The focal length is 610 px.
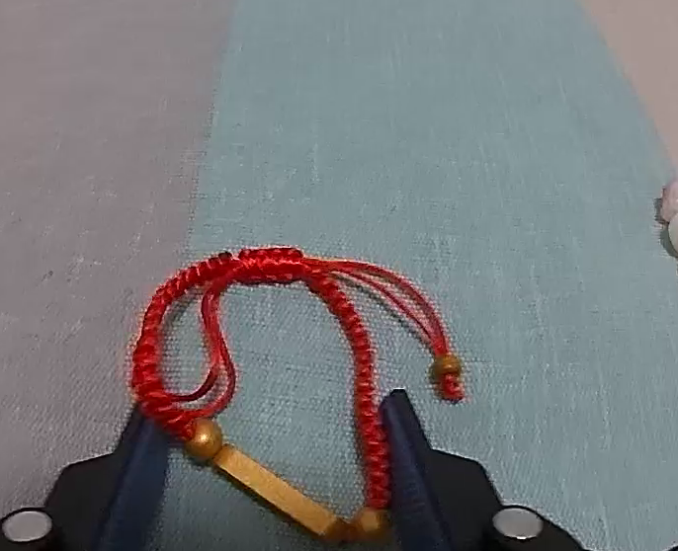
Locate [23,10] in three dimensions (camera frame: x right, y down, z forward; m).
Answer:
(-0.121, -0.105, 0.199)

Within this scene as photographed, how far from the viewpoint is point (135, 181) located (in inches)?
5.96

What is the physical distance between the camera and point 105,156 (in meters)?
0.155

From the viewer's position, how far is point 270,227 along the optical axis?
0.480 ft

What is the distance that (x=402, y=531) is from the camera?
0.325ft

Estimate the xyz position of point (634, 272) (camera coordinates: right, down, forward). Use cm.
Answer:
(7.9, -0.1, 14.9)

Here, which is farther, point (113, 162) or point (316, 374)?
point (113, 162)

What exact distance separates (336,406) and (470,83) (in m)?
0.118

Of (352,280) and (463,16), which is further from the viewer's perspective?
(463,16)

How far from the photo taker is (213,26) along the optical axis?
0.195 meters

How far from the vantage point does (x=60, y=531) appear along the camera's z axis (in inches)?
2.84

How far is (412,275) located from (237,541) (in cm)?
7.2

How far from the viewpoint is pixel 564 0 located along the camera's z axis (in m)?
0.232

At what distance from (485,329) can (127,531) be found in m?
0.089

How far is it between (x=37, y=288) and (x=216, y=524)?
70 millimetres

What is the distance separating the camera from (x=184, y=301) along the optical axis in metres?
0.132

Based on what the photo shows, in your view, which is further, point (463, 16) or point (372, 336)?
point (463, 16)

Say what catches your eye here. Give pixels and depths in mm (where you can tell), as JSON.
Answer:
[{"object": "striped bedsheet", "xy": [374, 15], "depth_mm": 205}, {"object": "red cord bracelet", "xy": [264, 333]}]
